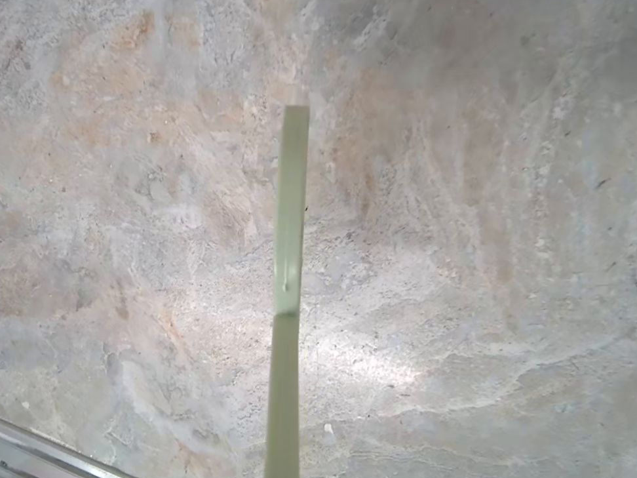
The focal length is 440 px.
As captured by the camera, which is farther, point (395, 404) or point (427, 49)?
point (395, 404)

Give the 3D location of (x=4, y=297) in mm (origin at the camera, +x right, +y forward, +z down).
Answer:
(-266, 342, 46)

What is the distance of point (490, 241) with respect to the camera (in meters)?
0.251

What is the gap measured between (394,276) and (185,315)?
147 mm

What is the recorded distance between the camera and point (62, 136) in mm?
303

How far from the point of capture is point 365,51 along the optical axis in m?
0.250

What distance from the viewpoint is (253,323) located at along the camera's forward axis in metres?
0.291

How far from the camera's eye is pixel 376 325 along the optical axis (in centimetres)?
27.2

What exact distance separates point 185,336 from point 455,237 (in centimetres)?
18.9

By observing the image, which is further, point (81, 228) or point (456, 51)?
point (81, 228)

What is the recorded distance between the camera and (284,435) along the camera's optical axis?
0.091 m

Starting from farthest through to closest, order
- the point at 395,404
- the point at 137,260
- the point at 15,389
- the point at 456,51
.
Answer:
the point at 15,389 > the point at 137,260 > the point at 395,404 > the point at 456,51

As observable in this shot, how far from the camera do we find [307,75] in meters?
0.259

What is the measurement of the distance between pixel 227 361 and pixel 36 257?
0.577 ft

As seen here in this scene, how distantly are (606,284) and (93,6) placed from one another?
335mm

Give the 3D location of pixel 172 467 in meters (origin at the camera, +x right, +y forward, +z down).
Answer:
(-0.118, 0.328, 0.172)

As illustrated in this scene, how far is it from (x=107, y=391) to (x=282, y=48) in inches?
10.66

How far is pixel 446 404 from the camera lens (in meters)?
0.270

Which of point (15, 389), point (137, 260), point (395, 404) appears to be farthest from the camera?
point (15, 389)

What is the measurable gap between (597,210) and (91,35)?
31.1cm

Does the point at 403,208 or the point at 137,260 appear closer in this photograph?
the point at 403,208

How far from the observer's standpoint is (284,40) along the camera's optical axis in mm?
259

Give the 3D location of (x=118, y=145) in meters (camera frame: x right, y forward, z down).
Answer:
(-0.138, 0.294, -0.059)
